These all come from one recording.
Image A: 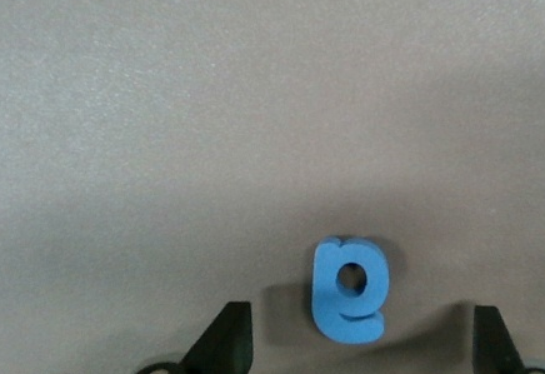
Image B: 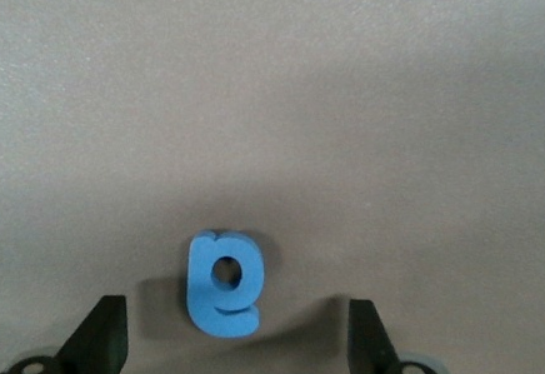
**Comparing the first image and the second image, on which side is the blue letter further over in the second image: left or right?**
Left

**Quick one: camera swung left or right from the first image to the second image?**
Right

